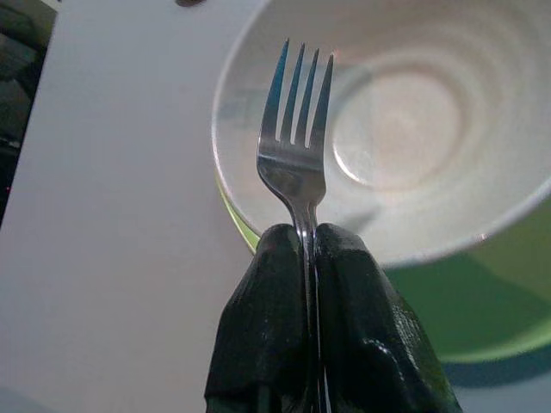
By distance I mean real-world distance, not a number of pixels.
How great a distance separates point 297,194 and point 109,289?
256 millimetres

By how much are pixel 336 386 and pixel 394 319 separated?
0.055 ft

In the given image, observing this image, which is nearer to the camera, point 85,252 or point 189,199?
point 189,199

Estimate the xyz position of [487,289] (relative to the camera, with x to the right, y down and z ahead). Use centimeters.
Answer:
(9.4, 3.6, 15.5)

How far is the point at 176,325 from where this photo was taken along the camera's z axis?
10.00 inches

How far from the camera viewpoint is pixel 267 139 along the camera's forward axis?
0.417 ft

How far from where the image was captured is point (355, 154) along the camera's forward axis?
0.185 metres

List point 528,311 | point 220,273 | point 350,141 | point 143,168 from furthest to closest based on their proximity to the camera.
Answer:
1. point 143,168
2. point 220,273
3. point 350,141
4. point 528,311

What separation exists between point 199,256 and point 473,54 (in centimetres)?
20.5

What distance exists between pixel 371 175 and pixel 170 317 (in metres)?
0.179

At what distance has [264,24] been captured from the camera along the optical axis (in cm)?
17.3

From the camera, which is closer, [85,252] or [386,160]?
[386,160]

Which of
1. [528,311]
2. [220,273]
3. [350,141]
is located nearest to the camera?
[528,311]

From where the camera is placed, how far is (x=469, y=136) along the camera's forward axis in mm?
158

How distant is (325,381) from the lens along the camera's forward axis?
0.228 ft

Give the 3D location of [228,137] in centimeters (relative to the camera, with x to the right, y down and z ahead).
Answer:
(-2.5, -3.6, 17.4)

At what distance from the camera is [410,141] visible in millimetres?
173

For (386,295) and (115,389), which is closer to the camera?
(386,295)

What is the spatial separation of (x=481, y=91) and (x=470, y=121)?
14 millimetres

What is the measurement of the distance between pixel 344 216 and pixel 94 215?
0.274 metres

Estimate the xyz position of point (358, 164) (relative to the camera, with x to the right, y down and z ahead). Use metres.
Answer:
(0.043, -0.024, 0.183)

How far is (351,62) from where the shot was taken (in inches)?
7.22

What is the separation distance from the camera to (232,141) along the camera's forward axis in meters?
0.174
